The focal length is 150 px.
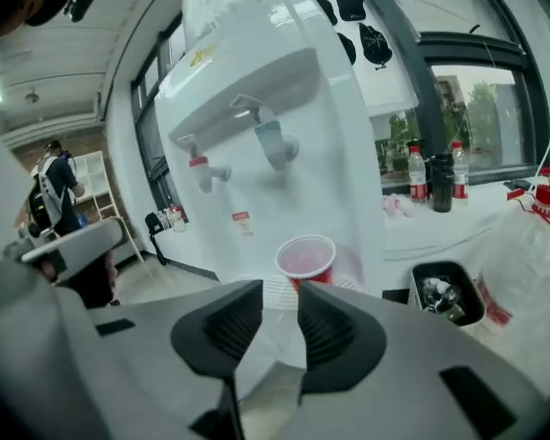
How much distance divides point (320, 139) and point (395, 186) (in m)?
0.66

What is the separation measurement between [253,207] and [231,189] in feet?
0.15

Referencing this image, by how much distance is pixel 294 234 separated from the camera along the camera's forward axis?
0.709 ft

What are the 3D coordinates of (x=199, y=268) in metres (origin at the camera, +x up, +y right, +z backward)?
(-0.406, -0.624, -1.161)

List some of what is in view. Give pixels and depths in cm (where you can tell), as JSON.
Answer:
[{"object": "black bin", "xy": [448, 291]}, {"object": "cup", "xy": [304, 256]}, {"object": "taps", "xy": [270, 142], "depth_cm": 12.9}]

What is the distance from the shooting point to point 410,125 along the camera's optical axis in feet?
1.55

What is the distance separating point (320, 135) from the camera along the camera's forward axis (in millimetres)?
147

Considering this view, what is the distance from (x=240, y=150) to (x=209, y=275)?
1164mm

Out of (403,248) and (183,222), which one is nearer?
(403,248)

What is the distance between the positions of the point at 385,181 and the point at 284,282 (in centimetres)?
73.6

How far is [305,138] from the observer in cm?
15.7

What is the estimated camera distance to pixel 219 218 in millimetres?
264

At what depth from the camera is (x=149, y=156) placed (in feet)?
4.77

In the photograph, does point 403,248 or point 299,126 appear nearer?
point 299,126

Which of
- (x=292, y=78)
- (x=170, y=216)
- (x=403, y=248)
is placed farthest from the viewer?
(x=170, y=216)

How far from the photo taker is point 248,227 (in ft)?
0.81

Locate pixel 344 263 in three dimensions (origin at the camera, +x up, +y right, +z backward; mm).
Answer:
(-64, 99, -199)

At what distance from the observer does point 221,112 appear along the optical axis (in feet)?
0.57
